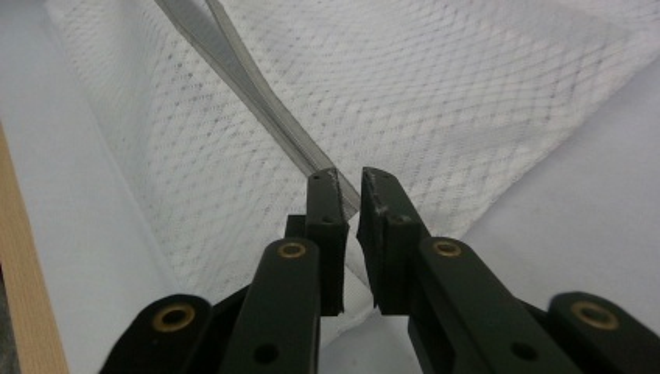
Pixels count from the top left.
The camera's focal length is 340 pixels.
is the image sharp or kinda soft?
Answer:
It's a bit soft and grainy, though the main shapes are still clear.
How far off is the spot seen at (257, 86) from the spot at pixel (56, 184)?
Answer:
approx. 119 millimeters
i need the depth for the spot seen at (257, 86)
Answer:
approx. 166 millimeters
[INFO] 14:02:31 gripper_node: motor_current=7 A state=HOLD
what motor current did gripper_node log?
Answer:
It logged a motor current of 7 A.
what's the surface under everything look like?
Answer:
plain white surface, wood-coloured edge at left
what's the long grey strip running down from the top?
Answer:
It looks like a grey zipper.
